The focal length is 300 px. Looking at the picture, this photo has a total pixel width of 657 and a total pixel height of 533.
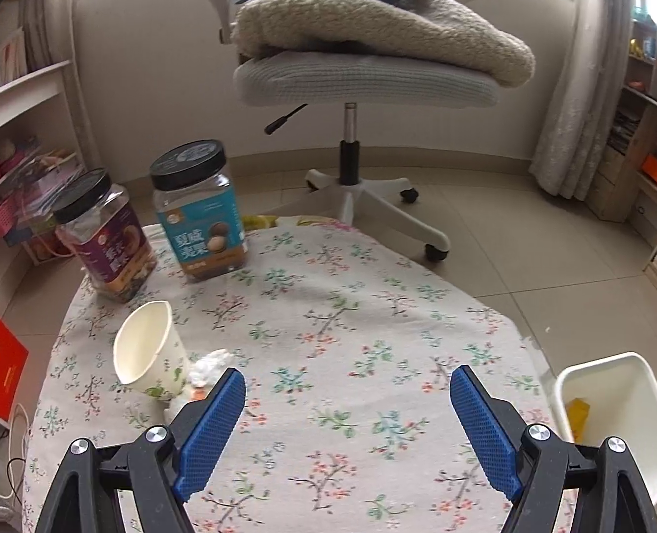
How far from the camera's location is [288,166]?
1.203 meters

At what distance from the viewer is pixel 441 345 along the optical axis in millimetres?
295

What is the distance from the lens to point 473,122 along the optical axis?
1114mm

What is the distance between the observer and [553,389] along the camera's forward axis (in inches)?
9.53

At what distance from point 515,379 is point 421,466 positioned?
0.451ft

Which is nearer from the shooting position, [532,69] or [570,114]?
[532,69]

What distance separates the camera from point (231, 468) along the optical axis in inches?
8.18

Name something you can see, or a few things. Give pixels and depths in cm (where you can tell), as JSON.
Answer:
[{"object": "bin", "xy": [648, 410]}, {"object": "crumpled tissue", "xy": [210, 363], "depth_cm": 25.7}, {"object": "flowered tablecloth", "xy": [354, 312], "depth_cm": 32.7}, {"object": "white paper cup", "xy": [146, 356], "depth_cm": 21.9}]

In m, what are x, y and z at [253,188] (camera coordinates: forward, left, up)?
(1.107, 0.286, 0.298)

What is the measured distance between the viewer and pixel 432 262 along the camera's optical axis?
0.778 m

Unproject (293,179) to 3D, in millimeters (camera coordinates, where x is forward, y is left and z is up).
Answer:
(1151, 139, 344)

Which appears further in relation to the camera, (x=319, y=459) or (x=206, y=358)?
(x=206, y=358)

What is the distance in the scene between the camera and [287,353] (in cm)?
29.7

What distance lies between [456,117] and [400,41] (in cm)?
92.8

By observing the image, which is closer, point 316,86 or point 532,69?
point 316,86

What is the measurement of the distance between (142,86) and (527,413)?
1.412m

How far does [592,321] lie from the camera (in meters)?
0.605

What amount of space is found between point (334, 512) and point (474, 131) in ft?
4.634
